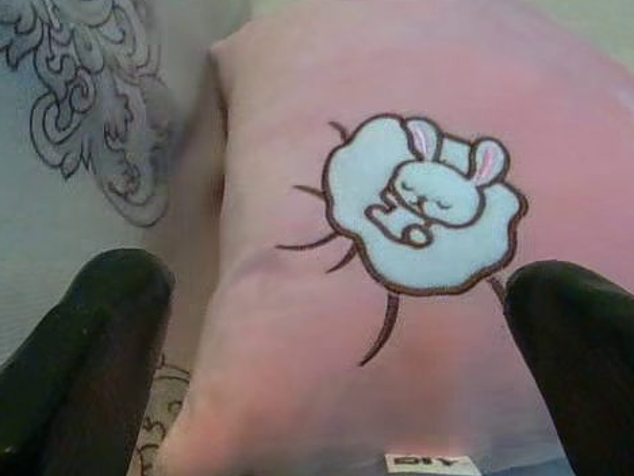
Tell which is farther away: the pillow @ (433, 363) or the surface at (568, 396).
pillow @ (433, 363)
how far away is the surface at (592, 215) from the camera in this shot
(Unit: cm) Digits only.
20.5
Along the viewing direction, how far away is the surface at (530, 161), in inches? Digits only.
8.6
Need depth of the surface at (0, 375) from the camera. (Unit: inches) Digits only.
2.5
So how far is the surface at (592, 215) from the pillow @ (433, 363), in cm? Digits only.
8.2
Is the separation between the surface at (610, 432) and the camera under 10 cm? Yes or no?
yes
